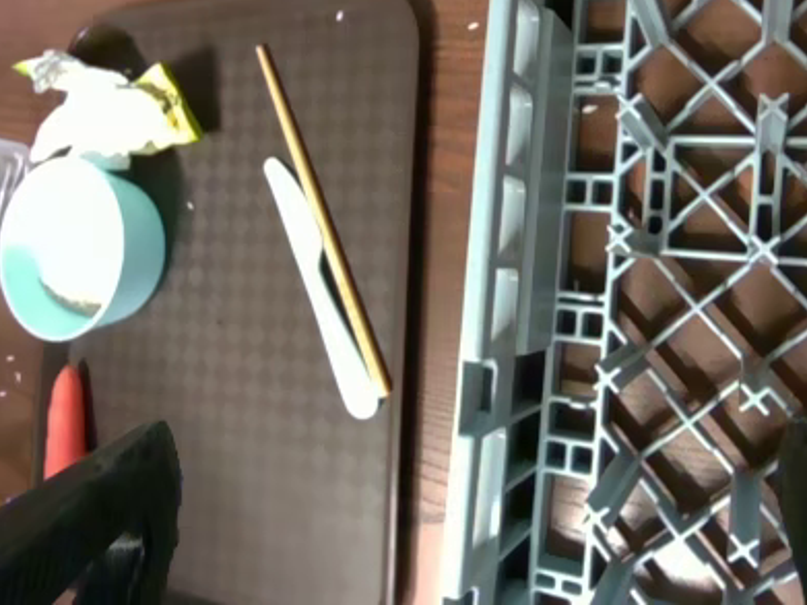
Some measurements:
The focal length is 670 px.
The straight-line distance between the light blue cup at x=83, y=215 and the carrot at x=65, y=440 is 0.16 m.
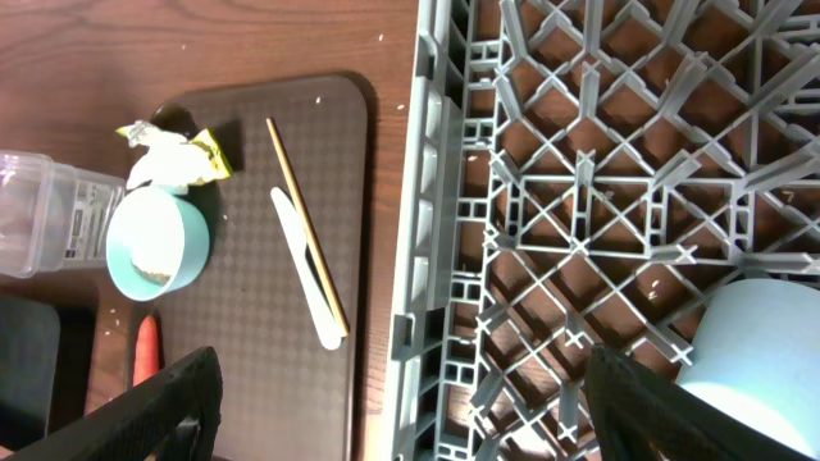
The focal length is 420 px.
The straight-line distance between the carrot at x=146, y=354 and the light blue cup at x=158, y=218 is 0.16 m.
